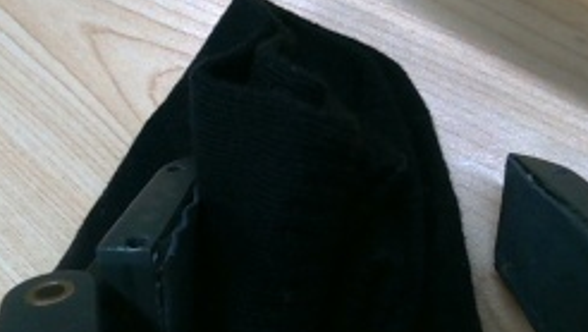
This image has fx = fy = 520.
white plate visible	no
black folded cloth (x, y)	326,266
